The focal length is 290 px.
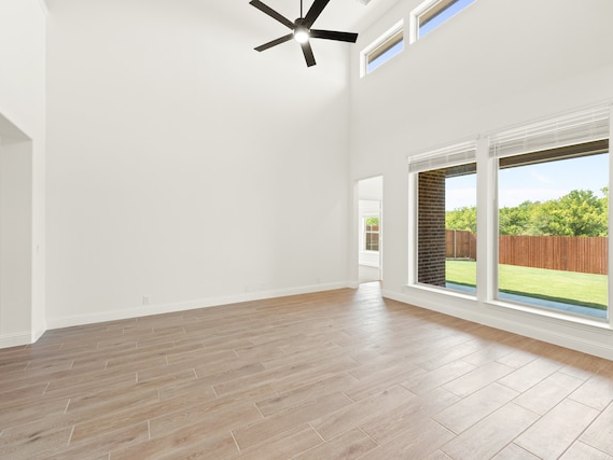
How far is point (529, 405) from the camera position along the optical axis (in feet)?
6.62

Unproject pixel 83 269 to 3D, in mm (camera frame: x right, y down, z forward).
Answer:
(-2905, 521, 3805)

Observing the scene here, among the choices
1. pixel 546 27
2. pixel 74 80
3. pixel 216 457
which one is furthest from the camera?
pixel 74 80

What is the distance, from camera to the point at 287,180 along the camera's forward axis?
533 cm

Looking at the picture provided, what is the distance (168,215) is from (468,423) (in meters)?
4.17

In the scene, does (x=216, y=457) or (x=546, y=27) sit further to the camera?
(x=546, y=27)

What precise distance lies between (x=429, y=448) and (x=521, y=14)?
177 inches

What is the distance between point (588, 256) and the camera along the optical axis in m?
3.07

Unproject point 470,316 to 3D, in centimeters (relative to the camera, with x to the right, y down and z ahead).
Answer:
(220, 116, 389)

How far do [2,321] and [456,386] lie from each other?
444 cm

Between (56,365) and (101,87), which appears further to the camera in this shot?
(101,87)

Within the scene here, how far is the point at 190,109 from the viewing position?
14.6 feet

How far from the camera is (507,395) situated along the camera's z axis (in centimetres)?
213

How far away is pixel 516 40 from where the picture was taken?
3.42 meters

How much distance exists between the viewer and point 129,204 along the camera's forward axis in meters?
4.05

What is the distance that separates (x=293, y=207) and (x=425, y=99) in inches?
109

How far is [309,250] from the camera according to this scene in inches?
221

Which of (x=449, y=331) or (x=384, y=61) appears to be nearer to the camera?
(x=449, y=331)

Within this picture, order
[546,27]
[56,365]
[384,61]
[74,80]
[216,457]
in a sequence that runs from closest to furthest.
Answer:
1. [216,457]
2. [56,365]
3. [546,27]
4. [74,80]
5. [384,61]

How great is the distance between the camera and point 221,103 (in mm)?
4681

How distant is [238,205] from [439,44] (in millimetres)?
3919

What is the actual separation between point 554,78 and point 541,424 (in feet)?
11.1

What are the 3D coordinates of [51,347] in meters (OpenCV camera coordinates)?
(-2.68, 1.23, 3.07)
